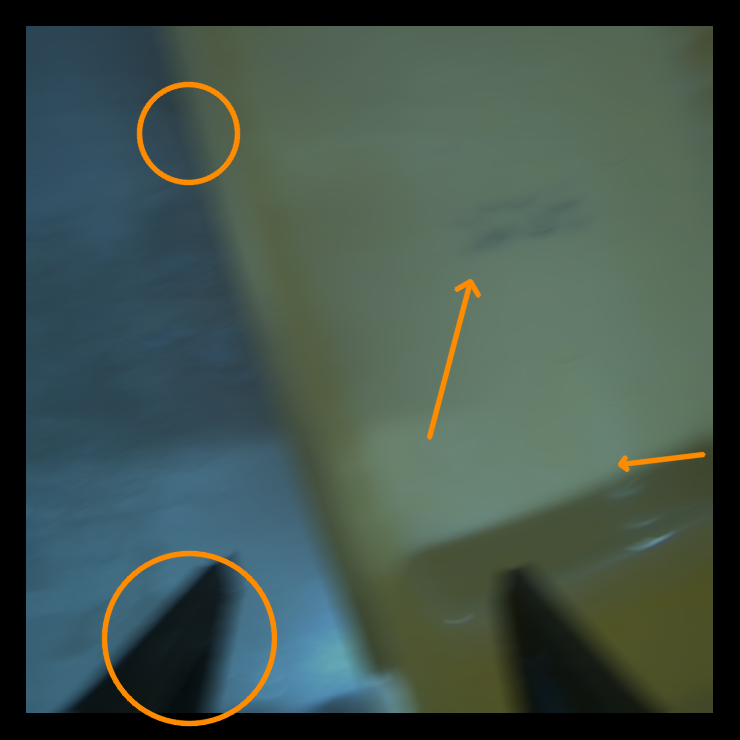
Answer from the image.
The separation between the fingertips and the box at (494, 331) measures 119 mm.
